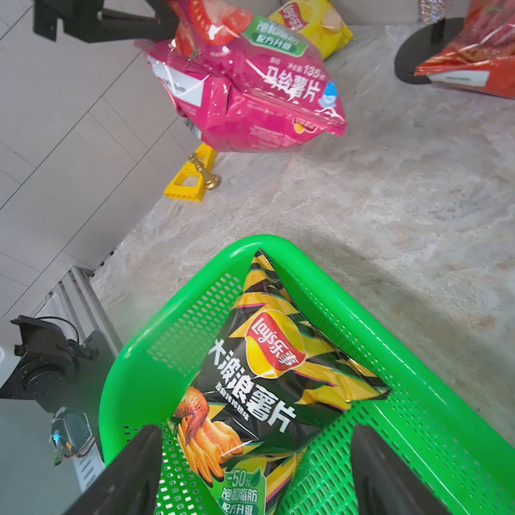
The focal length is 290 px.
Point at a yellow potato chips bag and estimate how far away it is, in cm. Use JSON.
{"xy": [312, 18], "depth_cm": 52.8}
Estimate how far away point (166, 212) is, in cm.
59.4
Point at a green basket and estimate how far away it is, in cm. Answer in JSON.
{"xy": [467, 464], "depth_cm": 18.8}
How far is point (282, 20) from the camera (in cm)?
54.6
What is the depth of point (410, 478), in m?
0.069
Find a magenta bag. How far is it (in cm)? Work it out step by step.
Position in the image: (240, 72)
Edge pixels: (179, 114), (305, 38)
Apparent span = sqrt((305 - 179)^2 + (114 - 38)^2) = 147 px
Physical span ≈ 13.5 cm
Distance = focal length * physical span / apparent span = 290 * 13.5 / 147 = 26.6 cm
